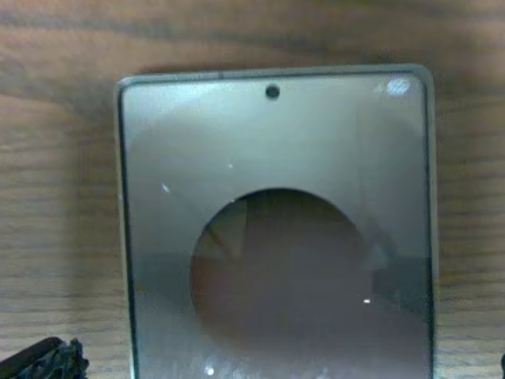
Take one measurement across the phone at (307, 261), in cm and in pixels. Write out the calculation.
Physical span ~ 7.7 cm
Opposite edges: (126, 265), (436, 259)
Apparent span = sqrt((436 - 126)**2 + (265 - 259)**2) = 310 px
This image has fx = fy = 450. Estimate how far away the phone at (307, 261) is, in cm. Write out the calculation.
Depth = focal length * physical span / apparent span = 450 * 7.7 / 310 = 11.2 cm
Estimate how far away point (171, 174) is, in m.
0.108
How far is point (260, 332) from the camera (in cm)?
11.1
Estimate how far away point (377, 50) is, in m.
0.120
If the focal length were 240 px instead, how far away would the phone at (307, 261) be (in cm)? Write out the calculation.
Depth = focal length * physical span / apparent span = 240 * 7.7 / 310 = 6.0 cm
